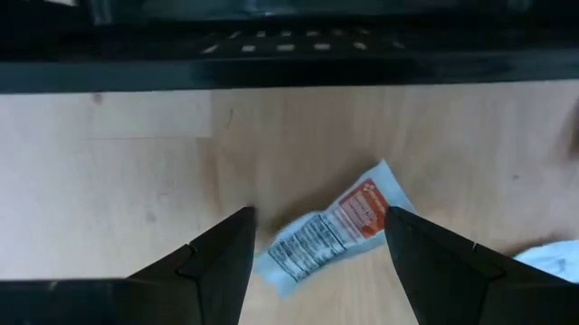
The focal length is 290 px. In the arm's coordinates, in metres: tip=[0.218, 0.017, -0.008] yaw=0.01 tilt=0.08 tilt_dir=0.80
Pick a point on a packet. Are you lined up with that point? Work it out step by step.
Packet: pixel (336, 233)
Going straight down, the gripper lands at: (319, 216)
Offset right in the picture ≈ 0.006 m
Offset up in the picture ≈ -0.005 m
Picture right, in the arm's axes = (cos(yaw), sin(yaw)) = (cos(0.01), sin(0.01)) = (1.000, 0.010)
Picture up, in the arm's axes = (-sin(yaw), cos(yaw)) = (-0.010, 1.000)
Move = offset right × picture right + offset up × picture up = 0.006 × (1.000, 0.010) + (-0.005) × (-0.010, 1.000) = (0.006, -0.005) m
New position = tip + move = (0.218, 0.017) + (0.006, -0.005) = (0.224, 0.012) m
Length of the move = √(0.006² + (-0.005)²) = 0.008 m
Lined up (within 0.02 m)? 0.008 < 0.02, so yes
